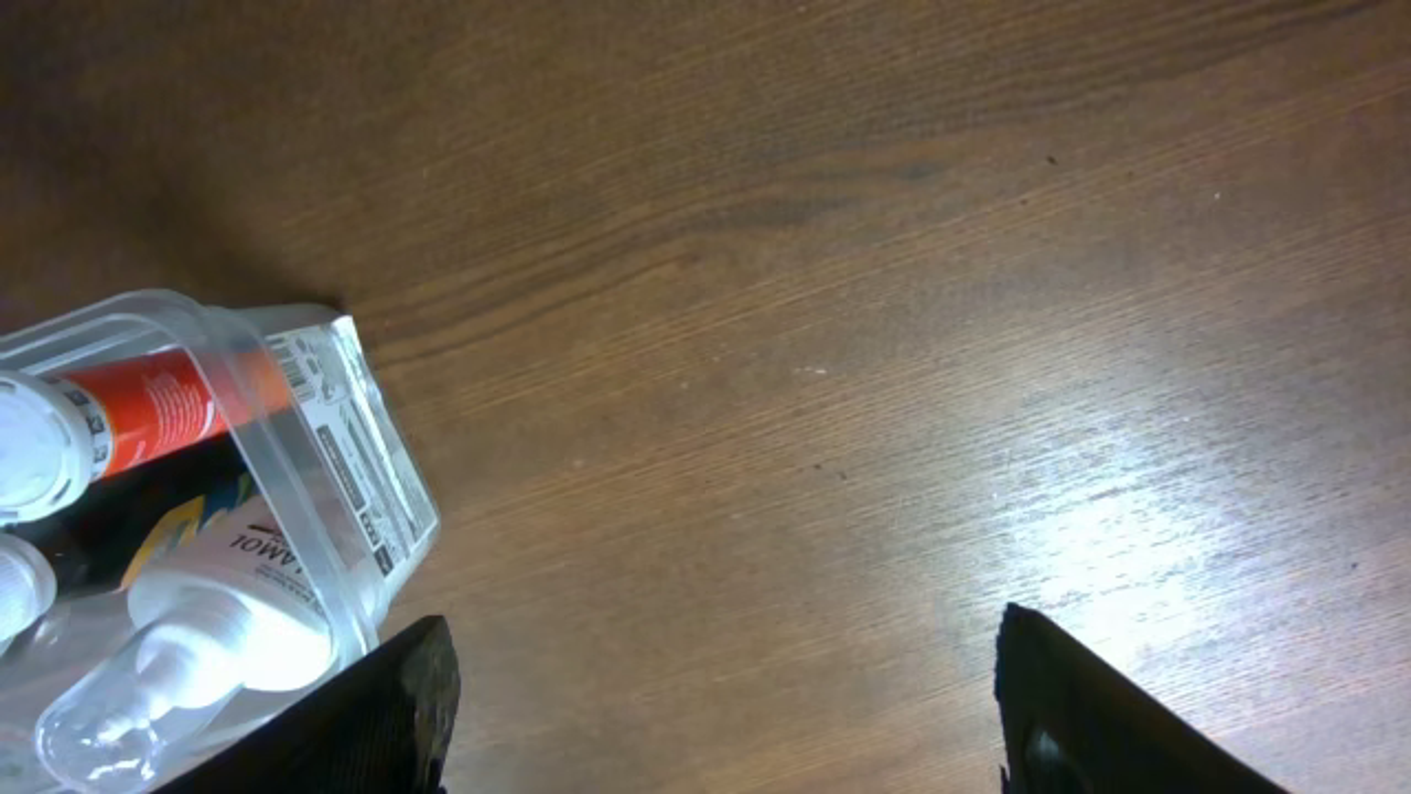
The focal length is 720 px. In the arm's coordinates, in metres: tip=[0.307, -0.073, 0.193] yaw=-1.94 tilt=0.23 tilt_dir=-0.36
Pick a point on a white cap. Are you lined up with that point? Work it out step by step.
White cap: pixel (47, 442)
Going straight down, the gripper lands at: (703, 379)
Gap right in the picture ≈ -0.145 m
Gap up in the picture ≈ 0.011 m, after correcting for the viewing angle (in raw pixels, the point is below the landing spot)
Picture right, in the arm's axes = (cos(yaw), sin(yaw)) = (cos(-1.94), sin(-1.94)) = (-0.361, -0.933)
Picture up, in the arm's axes = (-sin(yaw), cos(yaw)) = (0.933, -0.361)
Move = gap right × picture right + gap up × picture up = -0.145 × (-0.361, -0.933) + 0.011 × (0.933, -0.361) = (0.063, 0.131) m
Goal = tip + move = (0.307, -0.073) + (0.063, 0.131) = (0.370, 0.058) m
Length of the move = √(0.063² + 0.131²) = 0.145 m
Lined up (within 0.02 m)? 0.145 ≥ 0.02, so no
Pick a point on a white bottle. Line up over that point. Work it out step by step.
White bottle: pixel (223, 605)
Going straight down, the gripper lands at: (703, 379)
Gap right in the picture ≈ -0.141 m
Gap up in the picture ≈ -0.049 m
Picture right, in the arm's axes = (cos(yaw), sin(yaw)) = (cos(-1.94), sin(-1.94)) = (-0.361, -0.933)
Picture up, in the arm's axes = (-sin(yaw), cos(yaw)) = (0.933, -0.361)
Move = gap right × picture right + gap up × picture up = -0.141 × (-0.361, -0.933) + (-0.049) × (0.933, -0.361) = (0.005, 0.149) m
Goal = tip + move = (0.307, -0.073) + (0.005, 0.149) = (0.312, 0.076) m
Length of the move = √(0.005² + 0.149²) = 0.149 m
Already lined up (within 0.02 m)? 0.149 ≥ 0.02, so no
